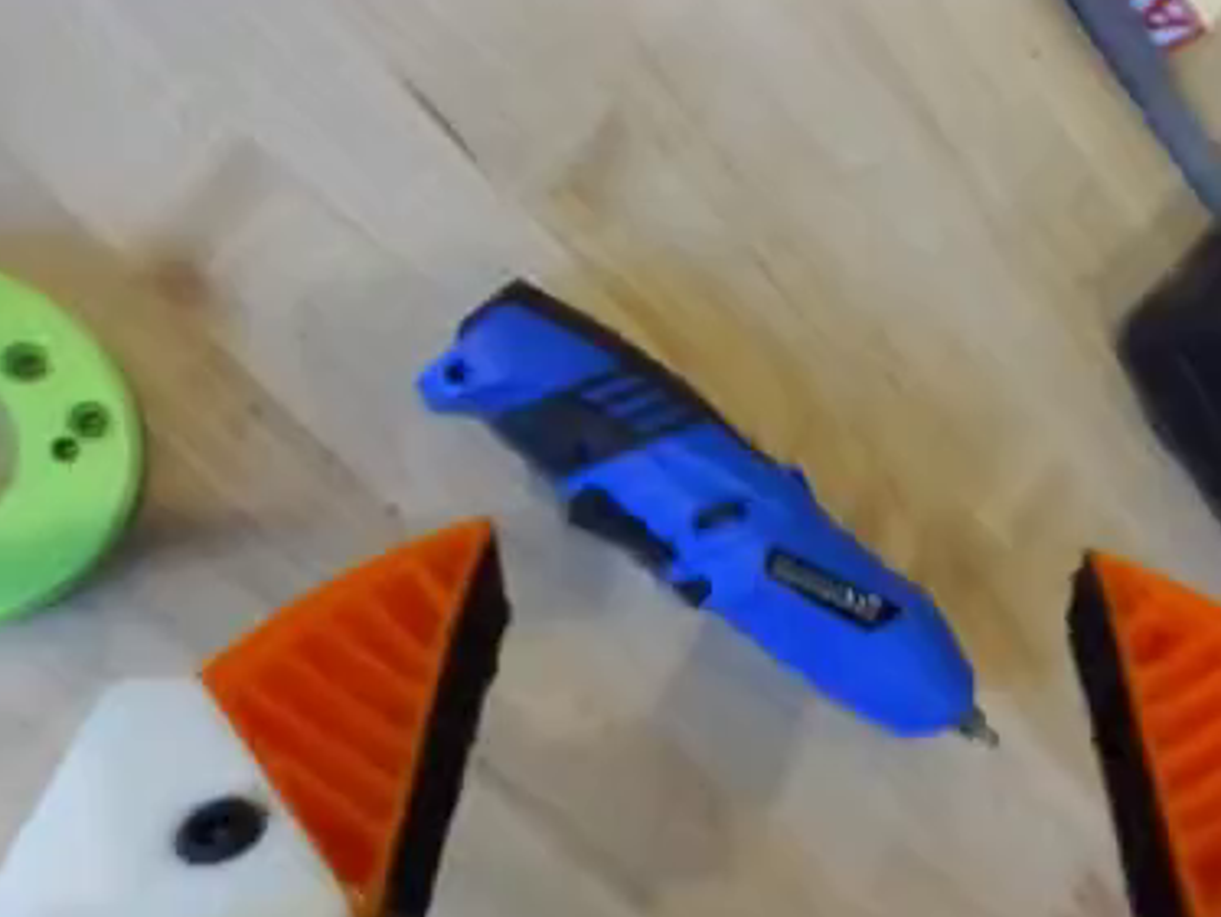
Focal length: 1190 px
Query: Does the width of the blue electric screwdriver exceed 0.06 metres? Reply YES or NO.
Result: NO
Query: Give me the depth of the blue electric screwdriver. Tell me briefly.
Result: Estimated at 0.341 metres.
